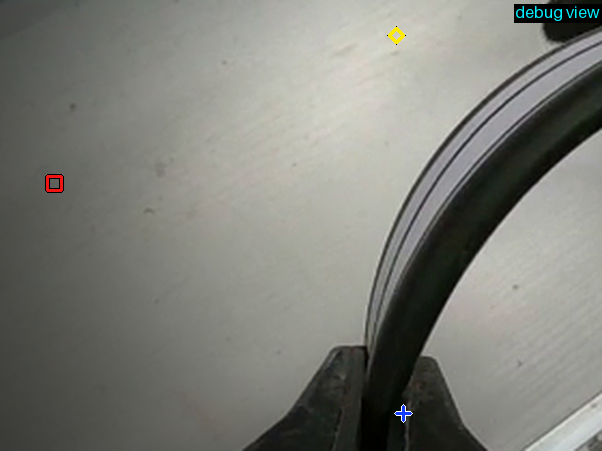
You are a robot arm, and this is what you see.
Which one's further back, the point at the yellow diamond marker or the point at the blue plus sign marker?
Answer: The point at the yellow diamond marker
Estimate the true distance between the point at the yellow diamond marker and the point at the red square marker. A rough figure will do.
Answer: 17 cm
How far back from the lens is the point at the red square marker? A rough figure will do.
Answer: 38 cm
